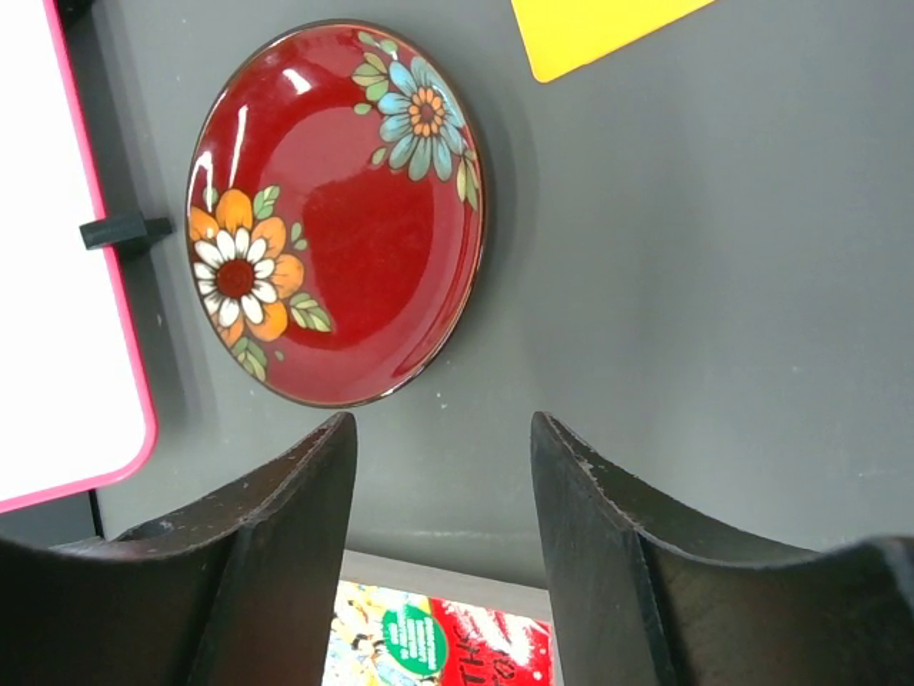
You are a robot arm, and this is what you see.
How much further along its pointing direction must the tool tip go to reach the level of the red plate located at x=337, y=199?

About 12.4 cm along the axis.

Is the red plate right of the gripper or left of it?

Left.

